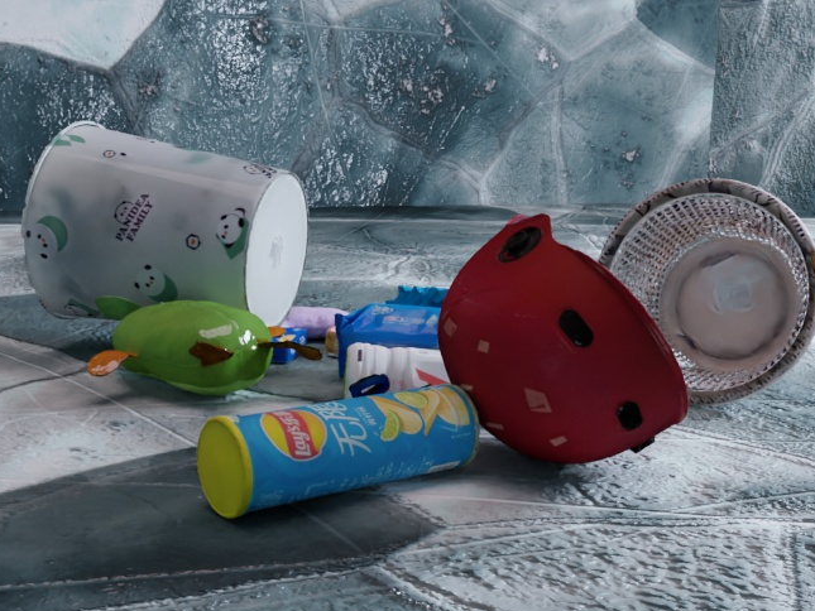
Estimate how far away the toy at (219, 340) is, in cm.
114.9
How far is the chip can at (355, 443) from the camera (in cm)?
86.1
